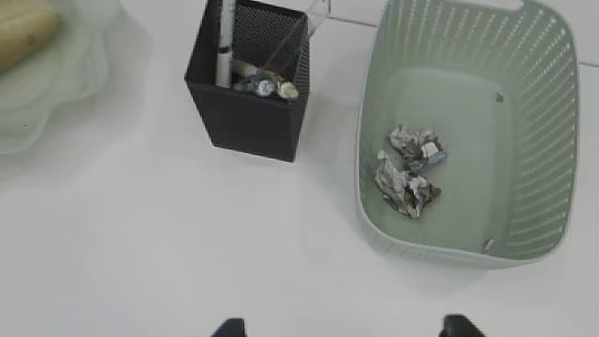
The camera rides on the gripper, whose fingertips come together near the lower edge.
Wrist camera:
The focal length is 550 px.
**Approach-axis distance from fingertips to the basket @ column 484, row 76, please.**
The basket @ column 484, row 76 is 0.404 metres ahead.

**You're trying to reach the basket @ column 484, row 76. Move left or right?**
Hmm, right.

